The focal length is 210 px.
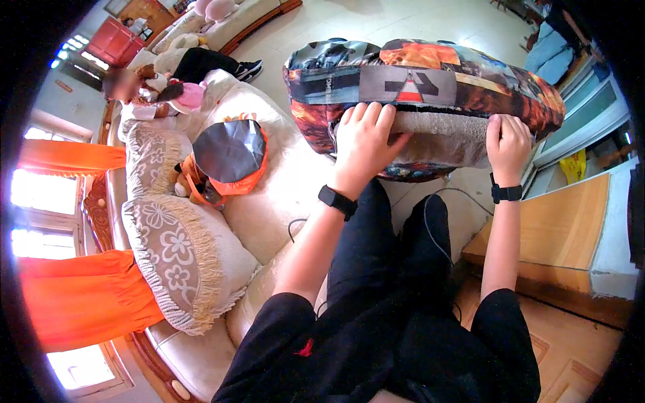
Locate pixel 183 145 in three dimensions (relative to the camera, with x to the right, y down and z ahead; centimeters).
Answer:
(-83.4, -40.2, 90.8)

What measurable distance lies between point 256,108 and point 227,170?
0.384m

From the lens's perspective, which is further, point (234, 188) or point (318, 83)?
point (234, 188)

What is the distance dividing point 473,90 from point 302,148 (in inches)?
26.05

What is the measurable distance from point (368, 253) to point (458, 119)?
0.376m

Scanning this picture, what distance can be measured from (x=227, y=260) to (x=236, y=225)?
9.74 inches

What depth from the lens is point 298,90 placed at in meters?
0.275

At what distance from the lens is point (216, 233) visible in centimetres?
72.8

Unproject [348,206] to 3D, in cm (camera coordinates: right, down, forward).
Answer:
(2.9, -1.5, 31.0)

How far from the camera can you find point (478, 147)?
0.286 metres

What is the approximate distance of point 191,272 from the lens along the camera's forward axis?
563mm

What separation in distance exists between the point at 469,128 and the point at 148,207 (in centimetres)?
103.2

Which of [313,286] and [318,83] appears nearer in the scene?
[318,83]

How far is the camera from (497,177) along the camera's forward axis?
25.5 cm

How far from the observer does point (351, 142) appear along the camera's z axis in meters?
0.277

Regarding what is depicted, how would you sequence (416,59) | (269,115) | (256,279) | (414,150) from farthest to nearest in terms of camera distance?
(269,115)
(256,279)
(414,150)
(416,59)

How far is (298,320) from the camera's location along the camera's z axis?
0.278m

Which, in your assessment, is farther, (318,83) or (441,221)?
(441,221)

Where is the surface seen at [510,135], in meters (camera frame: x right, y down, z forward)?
(0.265, -0.119, 0.196)

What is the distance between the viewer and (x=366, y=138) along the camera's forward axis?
0.259m

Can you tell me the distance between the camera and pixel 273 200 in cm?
83.0

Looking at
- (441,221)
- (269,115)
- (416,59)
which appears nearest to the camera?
(416,59)

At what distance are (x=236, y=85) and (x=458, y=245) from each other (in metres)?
1.616
